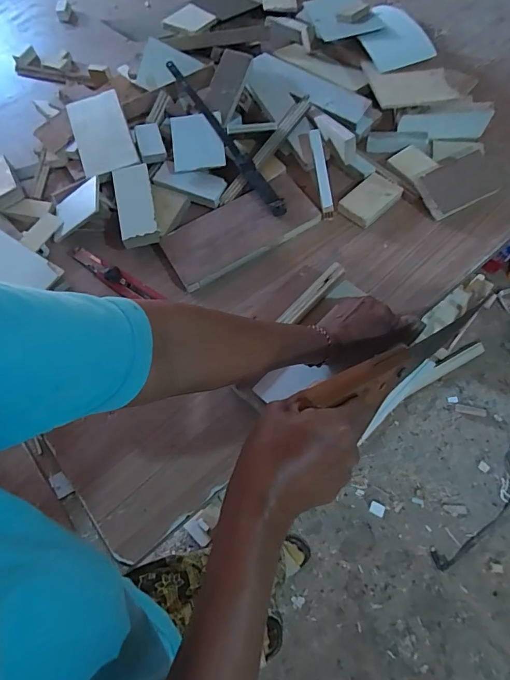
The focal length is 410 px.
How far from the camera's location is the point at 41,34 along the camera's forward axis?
2.745ft

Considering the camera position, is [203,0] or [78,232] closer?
[78,232]

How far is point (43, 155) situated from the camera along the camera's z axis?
0.67 meters

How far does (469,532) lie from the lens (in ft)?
3.60

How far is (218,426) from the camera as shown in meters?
0.48

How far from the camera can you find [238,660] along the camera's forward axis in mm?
213

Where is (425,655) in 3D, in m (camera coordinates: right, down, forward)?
(0.405, 0.748, 0.982)

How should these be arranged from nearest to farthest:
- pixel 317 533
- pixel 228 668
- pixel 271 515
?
pixel 228 668 → pixel 271 515 → pixel 317 533

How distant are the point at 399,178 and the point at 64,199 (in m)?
0.49

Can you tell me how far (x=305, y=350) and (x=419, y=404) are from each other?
94.9cm

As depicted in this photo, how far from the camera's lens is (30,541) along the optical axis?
0.20m

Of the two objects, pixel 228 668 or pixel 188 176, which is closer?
pixel 228 668

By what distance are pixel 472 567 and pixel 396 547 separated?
7.59 inches

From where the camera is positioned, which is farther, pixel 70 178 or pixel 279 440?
pixel 70 178

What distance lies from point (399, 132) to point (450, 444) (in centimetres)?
90.5

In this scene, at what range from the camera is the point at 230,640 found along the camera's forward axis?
0.22 meters

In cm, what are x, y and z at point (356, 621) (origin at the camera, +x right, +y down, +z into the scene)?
(24.7, 68.5, 100.8)

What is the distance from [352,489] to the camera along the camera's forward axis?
1144 mm

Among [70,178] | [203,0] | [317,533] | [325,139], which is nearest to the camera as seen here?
[325,139]

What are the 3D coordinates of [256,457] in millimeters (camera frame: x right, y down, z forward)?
(1, 74, 262)

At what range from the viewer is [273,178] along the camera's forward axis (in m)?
0.60

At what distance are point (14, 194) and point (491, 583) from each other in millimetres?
1334

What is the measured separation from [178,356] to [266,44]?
2.181 feet
